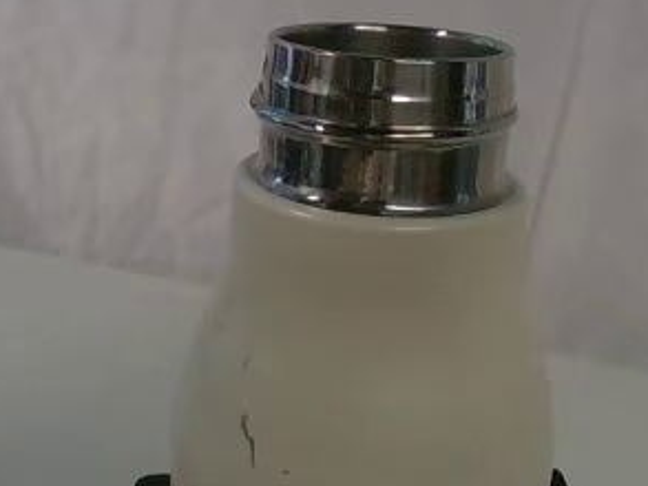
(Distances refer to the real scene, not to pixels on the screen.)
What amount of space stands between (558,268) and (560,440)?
154mm

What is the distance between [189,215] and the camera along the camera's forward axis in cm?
64.8

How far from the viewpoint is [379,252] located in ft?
0.418

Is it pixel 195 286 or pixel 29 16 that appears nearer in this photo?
pixel 195 286

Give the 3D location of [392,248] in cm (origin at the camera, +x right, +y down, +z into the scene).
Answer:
(1.0, 0.1, 12.7)

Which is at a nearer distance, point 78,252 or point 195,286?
point 195,286

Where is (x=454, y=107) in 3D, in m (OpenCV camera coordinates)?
(0.019, -0.020, 0.128)

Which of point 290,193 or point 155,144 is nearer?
point 290,193

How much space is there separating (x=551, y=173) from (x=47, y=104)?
375 mm

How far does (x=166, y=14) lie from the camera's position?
0.600m

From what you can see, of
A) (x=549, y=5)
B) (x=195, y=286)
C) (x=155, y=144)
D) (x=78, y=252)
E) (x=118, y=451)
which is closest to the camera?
(x=118, y=451)

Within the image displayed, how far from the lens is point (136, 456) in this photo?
0.407 metres

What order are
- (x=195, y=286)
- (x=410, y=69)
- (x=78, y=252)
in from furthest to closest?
1. (x=78, y=252)
2. (x=195, y=286)
3. (x=410, y=69)

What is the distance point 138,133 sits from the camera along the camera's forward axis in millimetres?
639

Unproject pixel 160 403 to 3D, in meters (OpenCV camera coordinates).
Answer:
(-0.085, 0.083, 0.451)

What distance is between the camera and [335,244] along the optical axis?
12.8 cm

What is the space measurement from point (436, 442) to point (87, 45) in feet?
1.829

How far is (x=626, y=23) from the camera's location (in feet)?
1.647

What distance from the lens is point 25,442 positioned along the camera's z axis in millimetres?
412

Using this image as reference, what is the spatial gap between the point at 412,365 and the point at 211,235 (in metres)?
0.524

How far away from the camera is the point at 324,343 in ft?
0.434

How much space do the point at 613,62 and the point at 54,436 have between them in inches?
14.62

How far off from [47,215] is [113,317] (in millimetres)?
186
